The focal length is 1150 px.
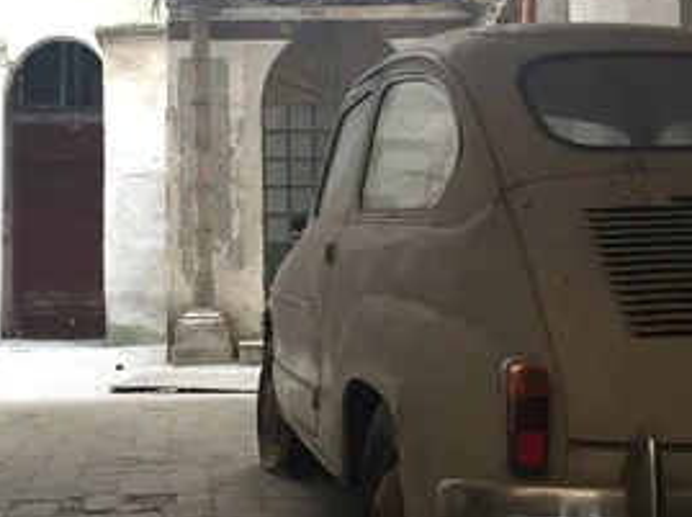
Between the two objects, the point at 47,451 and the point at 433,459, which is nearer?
the point at 433,459

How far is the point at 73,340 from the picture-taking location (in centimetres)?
1703

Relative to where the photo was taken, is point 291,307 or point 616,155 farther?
point 291,307

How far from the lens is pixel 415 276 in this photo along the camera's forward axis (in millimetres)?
3108

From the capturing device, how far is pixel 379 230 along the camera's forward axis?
3.58 m

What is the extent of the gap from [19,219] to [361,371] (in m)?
15.0

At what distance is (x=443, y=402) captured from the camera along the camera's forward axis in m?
2.73

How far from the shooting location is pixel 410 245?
3229mm

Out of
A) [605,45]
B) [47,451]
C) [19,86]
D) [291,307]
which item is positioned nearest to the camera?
[605,45]

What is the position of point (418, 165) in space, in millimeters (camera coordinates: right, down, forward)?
(223, -287, 3524)

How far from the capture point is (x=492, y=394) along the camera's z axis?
2.60 metres

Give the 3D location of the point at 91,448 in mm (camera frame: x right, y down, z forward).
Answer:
(-1405, 1047, 6442)

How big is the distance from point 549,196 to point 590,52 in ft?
2.46

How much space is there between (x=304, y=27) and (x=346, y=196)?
9.22 metres

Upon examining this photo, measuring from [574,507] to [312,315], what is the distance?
180 centimetres

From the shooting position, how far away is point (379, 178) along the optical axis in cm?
389

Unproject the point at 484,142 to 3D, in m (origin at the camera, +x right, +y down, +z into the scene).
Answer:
(0.38, -0.31, 3.08)

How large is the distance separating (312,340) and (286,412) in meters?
0.63

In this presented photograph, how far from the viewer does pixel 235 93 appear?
42.9 ft

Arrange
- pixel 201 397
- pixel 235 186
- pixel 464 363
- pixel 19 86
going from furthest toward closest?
pixel 19 86, pixel 235 186, pixel 201 397, pixel 464 363

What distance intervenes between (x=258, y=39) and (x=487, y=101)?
1019 cm

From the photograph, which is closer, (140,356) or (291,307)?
(291,307)

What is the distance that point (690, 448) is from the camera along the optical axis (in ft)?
8.30
